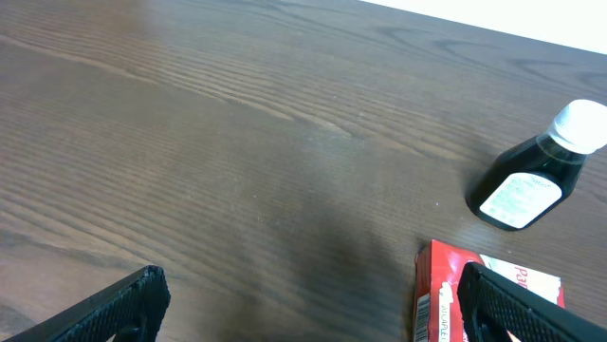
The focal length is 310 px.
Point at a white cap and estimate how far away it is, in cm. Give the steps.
Position in the image: (580, 126)
Endpoints: (576, 100), (576, 152)
Size in the image = 152 - 100 = 52 px
True size ~ 3.3 cm
Depth = focal length * true size / size in the image = 310 * 3.3 / 52 = 19.7 cm
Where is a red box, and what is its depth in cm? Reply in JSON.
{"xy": [453, 296], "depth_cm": 8.4}
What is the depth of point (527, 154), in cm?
21.3
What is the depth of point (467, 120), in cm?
35.0
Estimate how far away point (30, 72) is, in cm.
33.1
